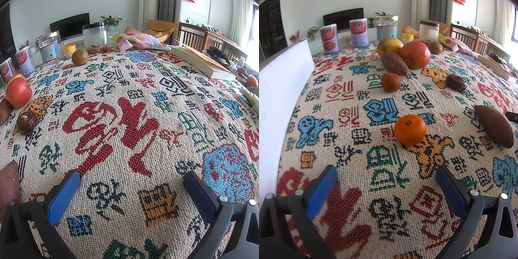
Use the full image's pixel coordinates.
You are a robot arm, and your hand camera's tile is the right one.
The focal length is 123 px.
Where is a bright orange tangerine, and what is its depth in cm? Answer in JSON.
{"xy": [410, 129], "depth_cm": 11.5}
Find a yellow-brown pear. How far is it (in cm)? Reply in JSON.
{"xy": [388, 45], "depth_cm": 22.9}
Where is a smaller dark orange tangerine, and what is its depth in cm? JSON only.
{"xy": [390, 83], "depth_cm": 17.1}
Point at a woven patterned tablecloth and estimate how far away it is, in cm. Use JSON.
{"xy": [367, 103], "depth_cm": 17.2}
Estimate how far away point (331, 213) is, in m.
0.087
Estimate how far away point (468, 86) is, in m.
0.211
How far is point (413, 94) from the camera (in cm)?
18.3
